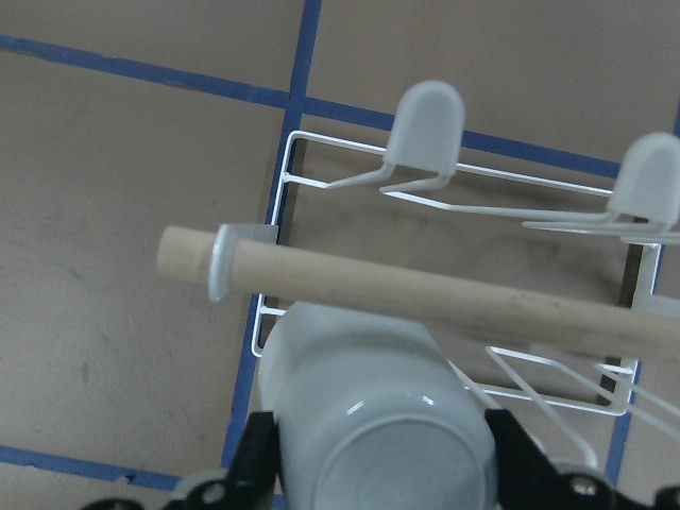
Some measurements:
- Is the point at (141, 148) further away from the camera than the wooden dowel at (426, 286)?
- Yes
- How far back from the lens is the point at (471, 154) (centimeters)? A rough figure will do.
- 30 centimeters
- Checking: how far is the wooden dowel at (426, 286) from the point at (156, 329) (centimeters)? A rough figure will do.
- 22 centimeters
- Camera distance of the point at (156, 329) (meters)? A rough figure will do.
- 0.29 meters
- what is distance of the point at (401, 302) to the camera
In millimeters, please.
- 123 millimeters
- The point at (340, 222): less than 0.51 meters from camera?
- Yes
